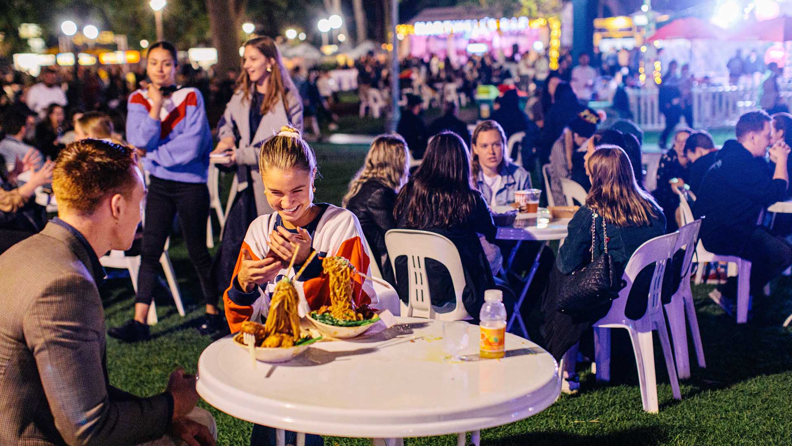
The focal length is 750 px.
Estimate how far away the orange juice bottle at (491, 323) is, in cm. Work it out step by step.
Opposite edges: (494, 289), (491, 358)
True size ≈ 22.5 cm
Apparent size = √((494 − 491)² + (358 − 289)²) = 69 px
Distance = focal length × true size ÷ apparent size = 750 × 22.5 ÷ 69 = 244.6 cm
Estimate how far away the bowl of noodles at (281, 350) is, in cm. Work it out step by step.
Opposite edges: (237, 343), (320, 335)
True size ≈ 26.5 cm
Apparent size = √((320 − 237)² + (343 − 335)²) = 83 px
Distance = focal length × true size ÷ apparent size = 750 × 26.5 ÷ 83 = 239.5 cm
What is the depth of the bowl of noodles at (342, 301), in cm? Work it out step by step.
Opposite edges: (343, 257), (343, 338)
True size ≈ 27.5 cm
Apparent size = 338 − 257 = 81 px
Distance = focal length × true size ÷ apparent size = 750 × 27.5 ÷ 81 = 254.6 cm
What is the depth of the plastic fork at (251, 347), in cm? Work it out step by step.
Opposite edges: (251, 334), (255, 368)
True size ≈ 10.6 cm
Apparent size = √((255 − 251)² + (368 − 334)²) = 34 px
Distance = focal length × true size ÷ apparent size = 750 × 10.6 ÷ 34 = 233.8 cm
